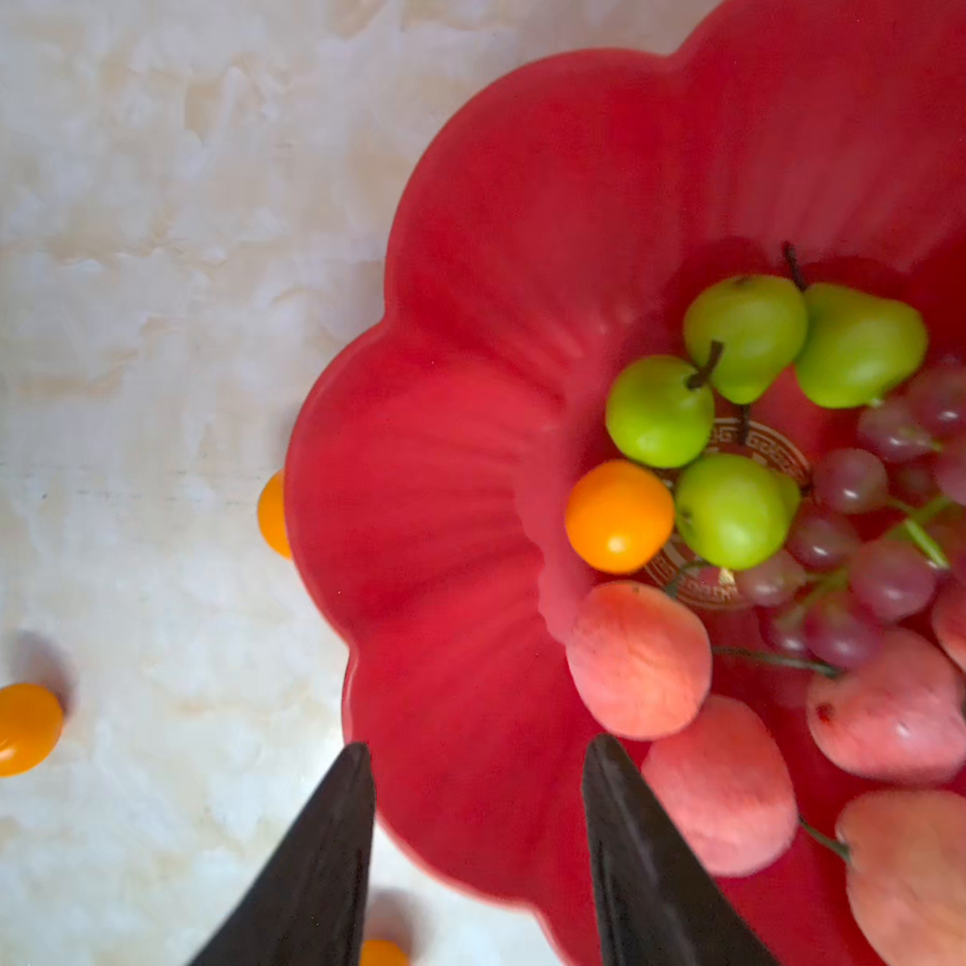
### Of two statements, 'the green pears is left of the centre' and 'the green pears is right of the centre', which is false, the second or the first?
the first

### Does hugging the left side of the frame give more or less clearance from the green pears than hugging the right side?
more

